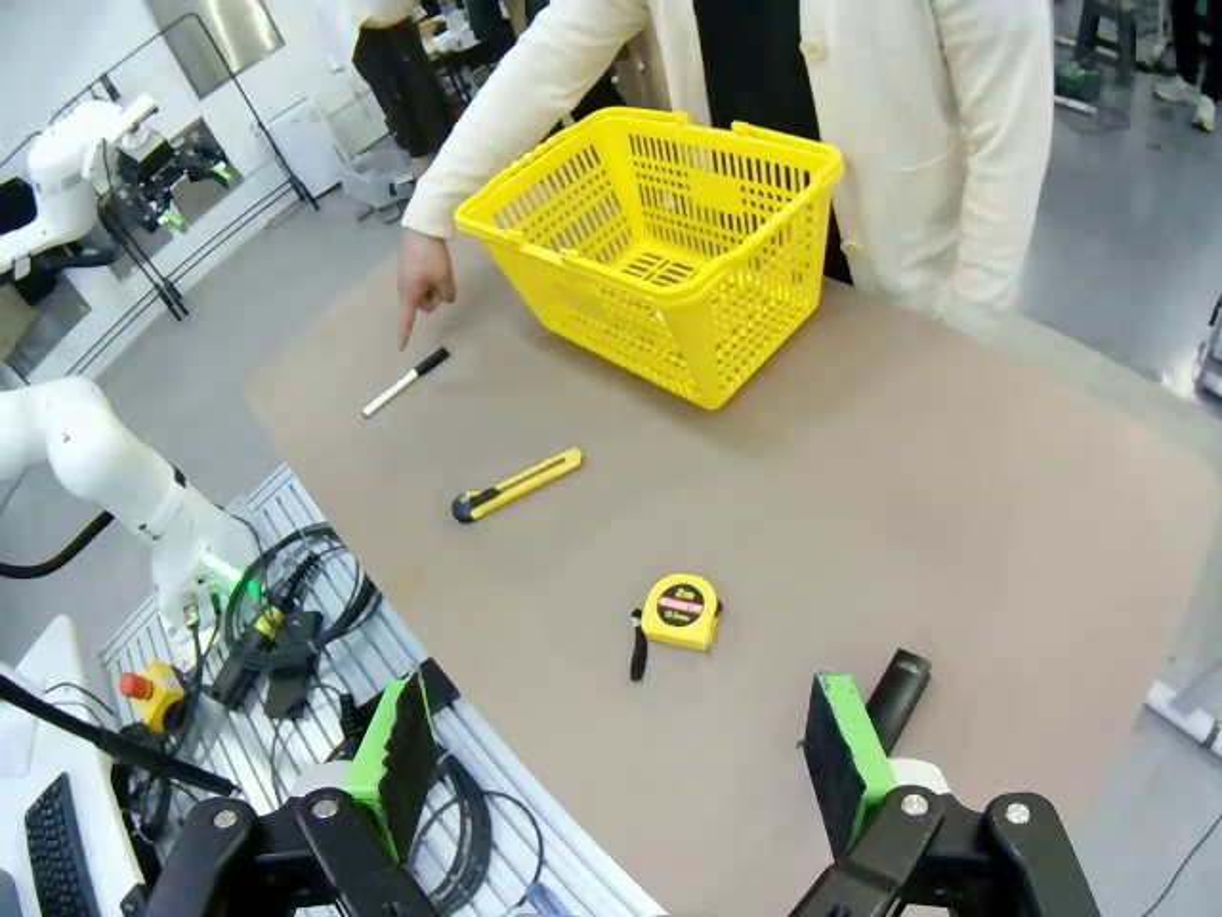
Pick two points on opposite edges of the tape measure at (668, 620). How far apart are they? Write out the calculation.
Physical size ≈ 7.3 cm
Opposite edges: (637, 635), (719, 598)
Size in pixels = √((719 - 637)² + (635 - 598)²) = 90 px
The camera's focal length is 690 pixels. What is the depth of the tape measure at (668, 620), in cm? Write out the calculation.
Depth = focal length · physical size / size in pixels = 690 · 7.3 / 90 = 56.0 cm
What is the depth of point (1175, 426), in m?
1.41
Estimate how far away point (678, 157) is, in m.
0.74
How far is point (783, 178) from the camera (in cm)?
64.7
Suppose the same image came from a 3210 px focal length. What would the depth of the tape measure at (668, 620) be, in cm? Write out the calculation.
Depth = focal length · physical size / size in pixels = 3210 · 7.3 / 90 = 260.4 cm
